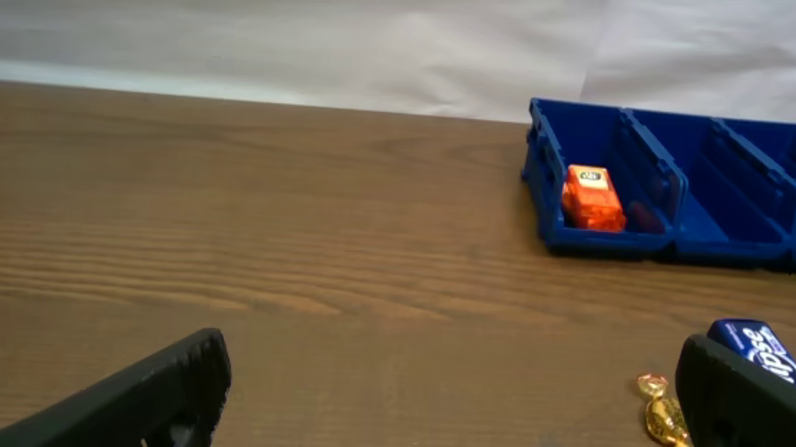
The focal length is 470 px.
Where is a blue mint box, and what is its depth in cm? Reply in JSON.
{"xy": [745, 334], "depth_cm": 30.3}
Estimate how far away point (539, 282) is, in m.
0.369
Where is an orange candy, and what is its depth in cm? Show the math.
Pixel: (591, 204)
Edge pixels: (562, 194), (619, 201)
Size in the image = √((619 − 562)² + (201 − 194)²) = 57 px
Actual size ≈ 4.7 cm
Distance = focal length × actual size ÷ size in the image = 470 × 4.7 ÷ 57 = 38.8 cm
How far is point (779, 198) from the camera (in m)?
0.385
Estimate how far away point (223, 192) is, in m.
0.430
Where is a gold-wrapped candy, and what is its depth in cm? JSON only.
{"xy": [664, 423], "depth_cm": 26.3}
